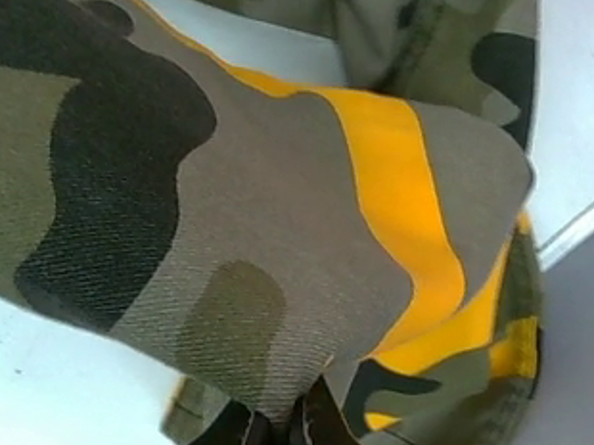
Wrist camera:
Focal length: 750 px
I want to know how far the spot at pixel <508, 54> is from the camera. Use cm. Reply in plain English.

About 25.3 centimeters.

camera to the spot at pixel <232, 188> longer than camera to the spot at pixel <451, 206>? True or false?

false

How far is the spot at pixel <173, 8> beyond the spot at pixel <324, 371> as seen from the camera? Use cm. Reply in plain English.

About 14.0 centimeters further away.

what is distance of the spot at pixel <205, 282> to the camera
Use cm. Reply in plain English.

Close to 12.1 centimeters.

